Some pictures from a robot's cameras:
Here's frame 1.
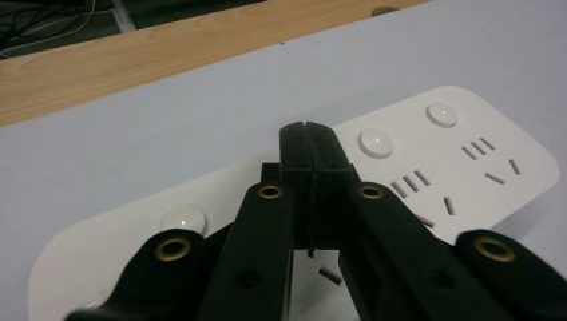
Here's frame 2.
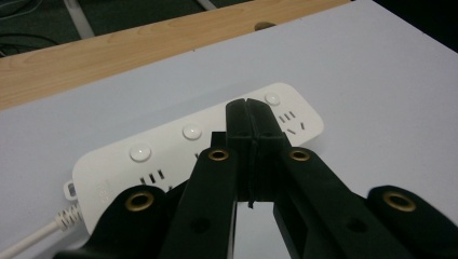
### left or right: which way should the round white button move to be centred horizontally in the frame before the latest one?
Left.

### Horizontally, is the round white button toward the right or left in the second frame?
Left.

